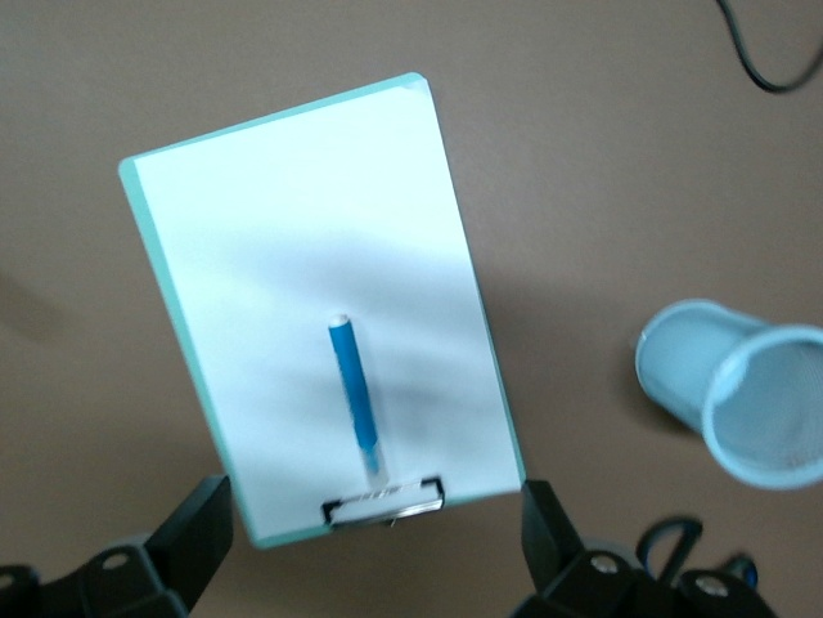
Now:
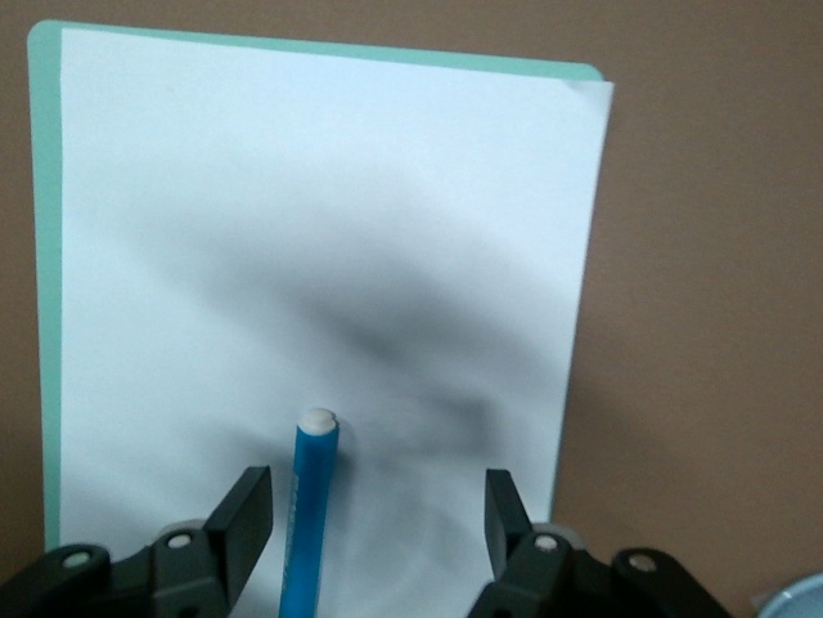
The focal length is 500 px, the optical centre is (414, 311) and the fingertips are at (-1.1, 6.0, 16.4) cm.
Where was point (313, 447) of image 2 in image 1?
[340, 333]
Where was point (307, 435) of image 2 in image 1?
[335, 328]
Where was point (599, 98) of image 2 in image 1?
[424, 88]
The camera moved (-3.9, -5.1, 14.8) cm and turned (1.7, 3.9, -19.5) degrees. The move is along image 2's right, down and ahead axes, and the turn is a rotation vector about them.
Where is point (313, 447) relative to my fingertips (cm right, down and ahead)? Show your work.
Same point in image 1: (340, 333)
Lens distortion: small
With the camera's turn undone = (340, 333) rotated by (-1.7, -3.9, 19.5) degrees = (300, 316)
Parallax in y = 316 - 447 = -131 px
Pixels from centre = 316 - 311 = 5 px
Depth = (focal length * move down - pixels from centre * move ahead) / parallax = (500 * (-5.1) - 5 * 14.8) / (-131) = (-2550 - 74) / (-131) = -2624 / (-131) = 20.0 cm
Right of the camera = (x - centre x) * depth / focal length = (313 - 414) * 20.0 / 500 = -4.0 cm
Down from the camera = (y - centre y) * depth / focal length = (447 - 311) * 20.0 / 500 = 5.4 cm
From the fingertips = (right, down, depth) - fingertips = (-4.0, 5.4, 20.0) - (-1.1, 6.0, 16.4) = (-2.9, -0.6, 3.6) cm
Between the fingers? no
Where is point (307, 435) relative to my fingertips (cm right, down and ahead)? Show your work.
Same point in image 1: (335, 328)
Lens distortion: small
With the camera's turn undone = (335, 328) rotated by (-1.7, -3.9, 19.5) degrees = (297, 309)
Parallax in y = 309 - 435 = -126 px
Pixels from centre = 309 - 311 = -2 px
Depth = (focal length * move down - pixels from centre * move ahead) / parallax = (500 * (-5.1) - (-2) * 14.8) / (-126) = (-2550 - (-29.6)) / (-126) = -2520.4 / (-126) = 20.0 cm
Right of the camera = (x - centre x) * depth / focal length = (307 - 414) * 20.0 / 500 = -4.3 cm
Down from the camera = (y - centre y) * depth / focal length = (435 - 311) * 20.0 / 500 = 5.0 cm
From the fingertips = (right, down, depth) - fingertips = (-4.3, 5.0, 20.0) - (-1.1, 6.0, 16.4) = (-3.2, -1.0, 3.6) cm
Between the fingers? no
